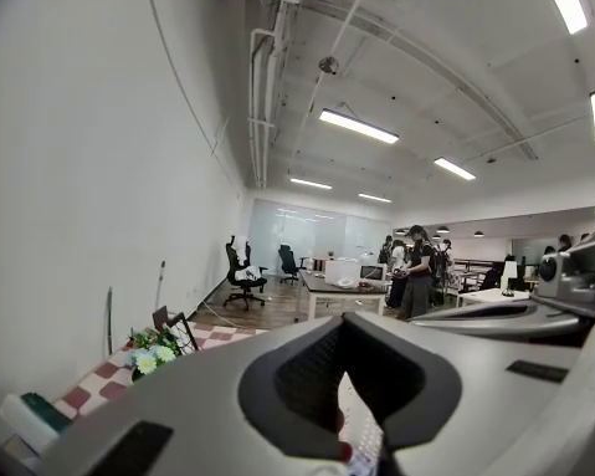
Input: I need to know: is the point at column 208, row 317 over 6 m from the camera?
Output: No
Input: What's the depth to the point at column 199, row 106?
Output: 1.46 m
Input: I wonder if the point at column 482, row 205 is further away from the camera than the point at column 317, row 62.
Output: Yes
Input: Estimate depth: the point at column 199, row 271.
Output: 2.56 m
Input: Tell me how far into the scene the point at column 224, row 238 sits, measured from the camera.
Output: 3.78 m
